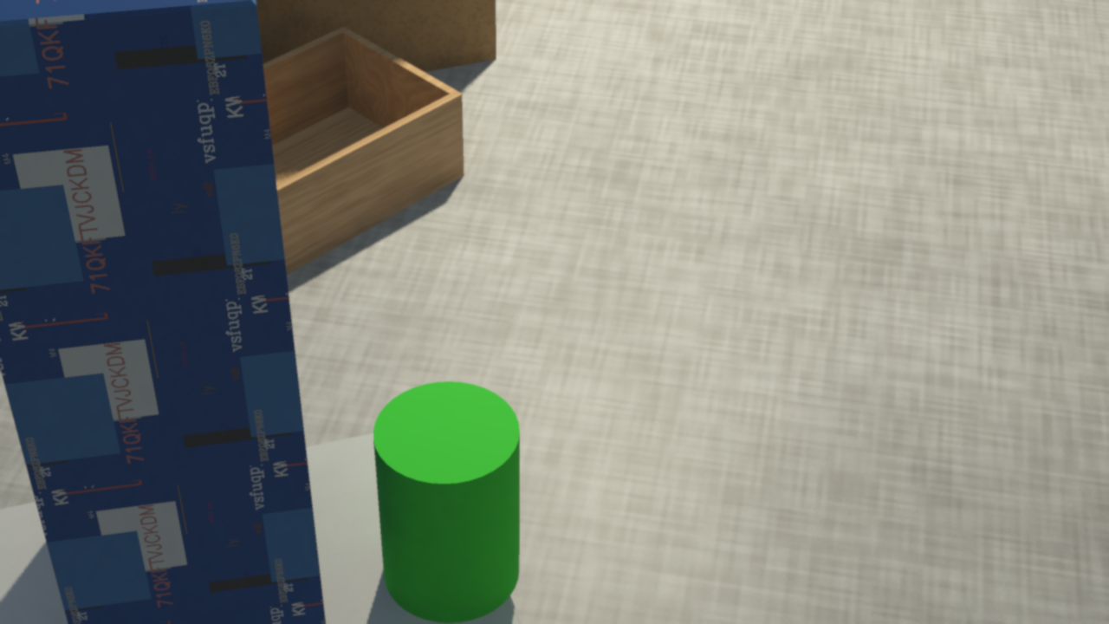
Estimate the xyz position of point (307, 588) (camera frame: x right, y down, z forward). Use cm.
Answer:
(-6.4, 7.2, 43.7)

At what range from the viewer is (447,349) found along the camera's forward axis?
689 mm

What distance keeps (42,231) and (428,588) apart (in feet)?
0.502

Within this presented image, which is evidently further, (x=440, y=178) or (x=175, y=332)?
(x=440, y=178)

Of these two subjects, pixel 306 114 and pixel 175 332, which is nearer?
pixel 175 332

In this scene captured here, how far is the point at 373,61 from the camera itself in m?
0.785

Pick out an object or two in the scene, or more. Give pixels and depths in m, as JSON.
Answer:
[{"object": "cylinder", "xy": [449, 500], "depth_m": 0.427}]

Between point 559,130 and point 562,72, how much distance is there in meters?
0.053

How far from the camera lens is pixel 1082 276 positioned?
0.732 metres

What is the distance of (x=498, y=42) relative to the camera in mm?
873

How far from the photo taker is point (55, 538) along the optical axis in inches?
16.08

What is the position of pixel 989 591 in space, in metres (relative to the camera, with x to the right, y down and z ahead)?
(0.154, 0.099, 0.594)

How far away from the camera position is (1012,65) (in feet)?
2.834

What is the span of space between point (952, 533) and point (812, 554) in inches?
2.12

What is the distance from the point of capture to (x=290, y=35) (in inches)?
31.96

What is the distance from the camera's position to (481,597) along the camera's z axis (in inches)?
17.92

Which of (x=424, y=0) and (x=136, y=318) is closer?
(x=136, y=318)

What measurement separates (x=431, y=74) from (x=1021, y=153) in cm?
29.2
